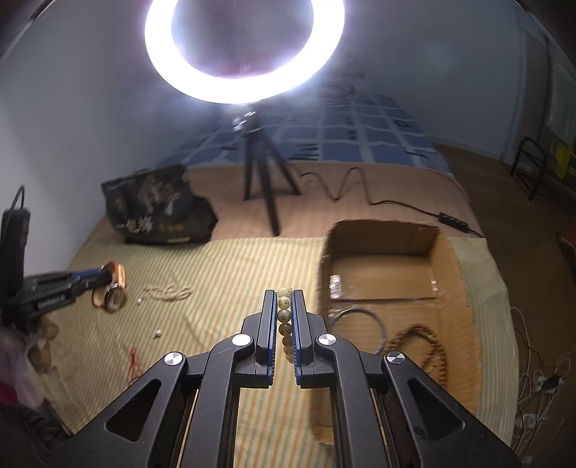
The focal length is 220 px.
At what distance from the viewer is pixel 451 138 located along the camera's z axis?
1207 millimetres

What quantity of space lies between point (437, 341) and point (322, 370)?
235 mm

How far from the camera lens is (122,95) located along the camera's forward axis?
48.0cm

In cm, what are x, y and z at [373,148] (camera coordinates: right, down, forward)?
(26.8, -27.3, 58.4)

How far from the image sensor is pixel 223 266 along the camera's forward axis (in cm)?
34.1

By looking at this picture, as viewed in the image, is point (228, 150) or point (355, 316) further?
point (228, 150)

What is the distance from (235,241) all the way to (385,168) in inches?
15.33

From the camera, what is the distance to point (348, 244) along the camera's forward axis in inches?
12.19

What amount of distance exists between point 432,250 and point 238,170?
0.48 m

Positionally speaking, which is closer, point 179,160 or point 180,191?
point 180,191

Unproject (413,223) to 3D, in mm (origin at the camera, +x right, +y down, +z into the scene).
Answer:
(178, -22, 265)

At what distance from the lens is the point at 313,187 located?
0.46 meters

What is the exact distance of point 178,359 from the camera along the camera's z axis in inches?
2.59

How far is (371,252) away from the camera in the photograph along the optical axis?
0.31 meters

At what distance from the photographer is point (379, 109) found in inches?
35.04

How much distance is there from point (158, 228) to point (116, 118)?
51.3 centimetres

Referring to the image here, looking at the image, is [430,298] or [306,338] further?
[430,298]

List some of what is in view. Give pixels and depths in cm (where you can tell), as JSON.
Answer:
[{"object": "bead bracelet", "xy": [285, 315]}, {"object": "cardboard box", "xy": [382, 230], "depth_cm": 28.5}]
